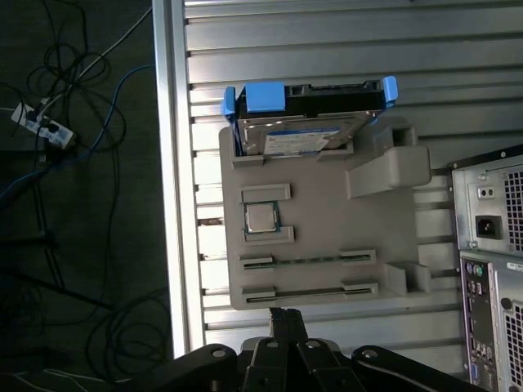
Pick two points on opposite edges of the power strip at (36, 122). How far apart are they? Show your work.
Actual size ~ 23.1 cm
Edges: (15, 110), (71, 142)
Size in pixels = sqrt((71 - 15)**2 + (142 - 110)**2) = 64 px
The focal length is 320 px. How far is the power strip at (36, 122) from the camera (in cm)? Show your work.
Distance = focal length * actual size / size in pixels = 320 * 23.1 / 64 = 115.5 cm
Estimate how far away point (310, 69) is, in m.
0.381
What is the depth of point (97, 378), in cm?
117.5
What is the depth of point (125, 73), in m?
1.209
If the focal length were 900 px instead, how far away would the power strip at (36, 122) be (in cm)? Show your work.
Distance = focal length * actual size / size in pixels = 900 * 23.1 / 64 = 324.8 cm
